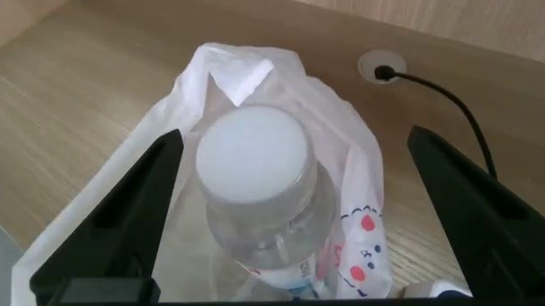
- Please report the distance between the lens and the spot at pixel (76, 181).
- approximately 336 mm
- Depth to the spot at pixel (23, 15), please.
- approximately 497 mm
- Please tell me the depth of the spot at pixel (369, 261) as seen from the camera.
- approximately 198 mm
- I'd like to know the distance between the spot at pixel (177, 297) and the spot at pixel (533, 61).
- approximately 486 mm
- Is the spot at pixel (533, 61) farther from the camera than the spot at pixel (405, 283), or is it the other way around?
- the spot at pixel (533, 61)
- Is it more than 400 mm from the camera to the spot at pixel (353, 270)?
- no
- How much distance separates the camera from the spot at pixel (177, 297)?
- approximately 250 mm
